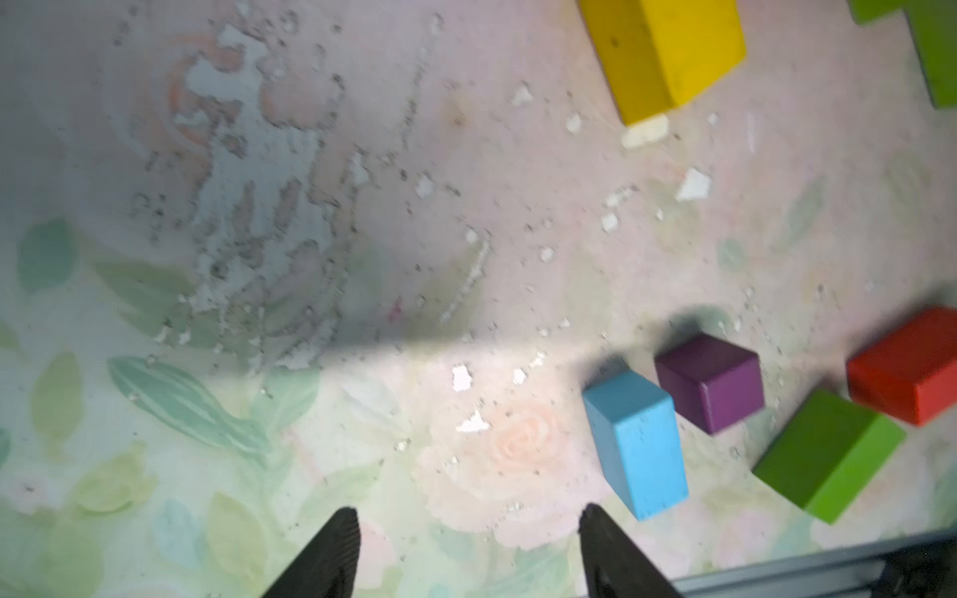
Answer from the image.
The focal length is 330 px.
1. From the tips of the fingers, how far forward along the approach axis is the light-blue brick? I need it in cm. Return JSON.
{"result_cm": 4.3}
2. How much reach is still needed along the approach axis to get level with the purple cube? I need it in cm. Return JSON.
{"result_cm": 5.5}
